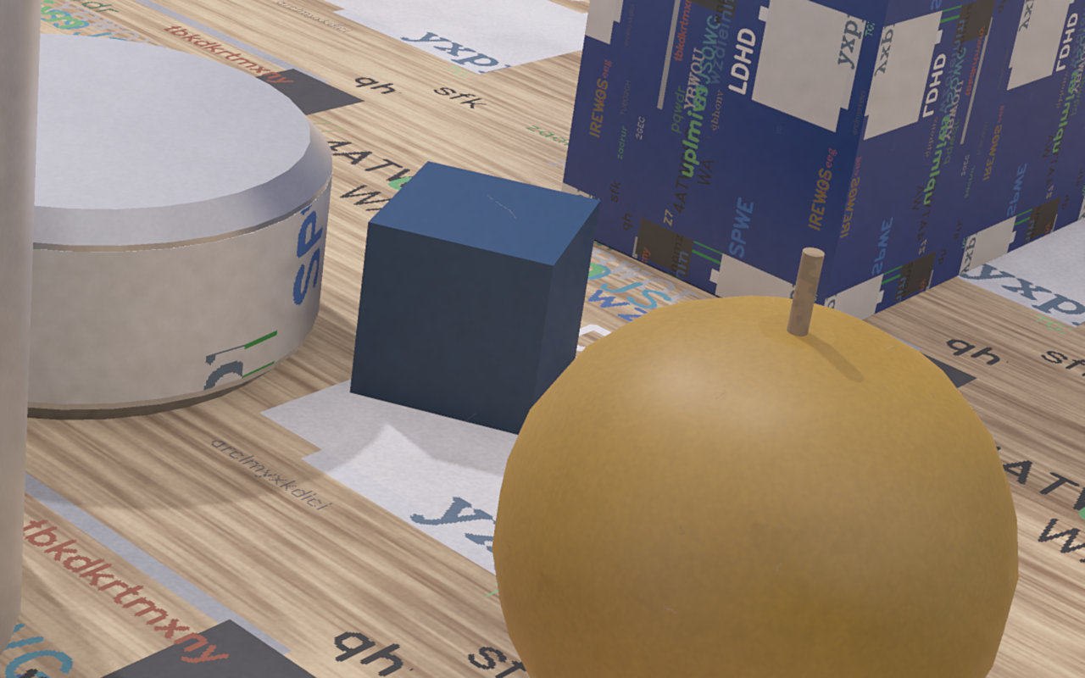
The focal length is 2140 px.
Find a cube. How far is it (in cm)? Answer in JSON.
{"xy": [471, 295], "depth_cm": 33.2}
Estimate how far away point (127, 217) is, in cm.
31.2
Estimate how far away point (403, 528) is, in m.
0.310
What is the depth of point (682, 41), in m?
0.388
